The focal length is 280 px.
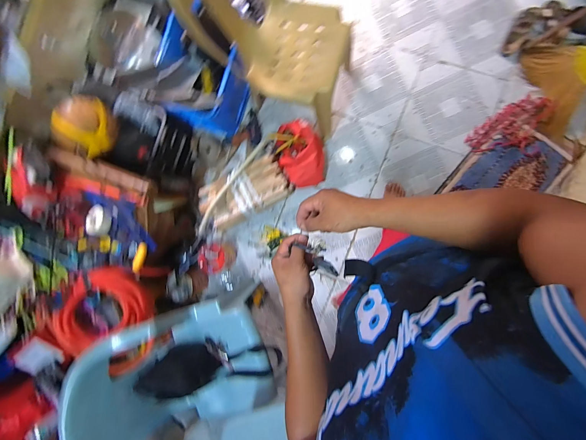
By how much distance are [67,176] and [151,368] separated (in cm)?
80.6

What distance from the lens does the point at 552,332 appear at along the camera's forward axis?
0.172 m

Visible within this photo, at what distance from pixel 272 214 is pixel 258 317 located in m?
0.554

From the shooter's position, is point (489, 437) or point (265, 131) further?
point (265, 131)

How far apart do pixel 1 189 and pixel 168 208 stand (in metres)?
0.583

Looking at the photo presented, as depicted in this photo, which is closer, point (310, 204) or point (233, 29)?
point (310, 204)

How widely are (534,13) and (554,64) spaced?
272 millimetres

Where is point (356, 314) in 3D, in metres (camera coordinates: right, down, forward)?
(0.094, 0.139, 0.411)

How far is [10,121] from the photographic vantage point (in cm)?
104.0

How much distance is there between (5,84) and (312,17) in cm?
120.3

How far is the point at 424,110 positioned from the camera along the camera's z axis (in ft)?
4.570

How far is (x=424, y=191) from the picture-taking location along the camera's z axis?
54.12 inches

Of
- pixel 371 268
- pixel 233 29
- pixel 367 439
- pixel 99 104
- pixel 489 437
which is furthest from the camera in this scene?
pixel 99 104

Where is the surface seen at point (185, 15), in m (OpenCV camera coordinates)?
(-0.329, -0.626, 0.856)

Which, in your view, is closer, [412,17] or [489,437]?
[489,437]

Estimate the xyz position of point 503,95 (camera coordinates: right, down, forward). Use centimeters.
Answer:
(100.9, -59.9, 134.4)

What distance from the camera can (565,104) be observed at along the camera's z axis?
1.269 metres

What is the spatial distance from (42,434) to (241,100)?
1.638 m

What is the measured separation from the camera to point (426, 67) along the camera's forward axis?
55.36 inches

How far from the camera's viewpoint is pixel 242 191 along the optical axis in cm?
136.6

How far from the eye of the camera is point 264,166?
1.344m

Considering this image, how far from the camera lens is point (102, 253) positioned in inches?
43.90

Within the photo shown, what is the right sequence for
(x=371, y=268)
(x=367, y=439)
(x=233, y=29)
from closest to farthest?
(x=367, y=439)
(x=371, y=268)
(x=233, y=29)
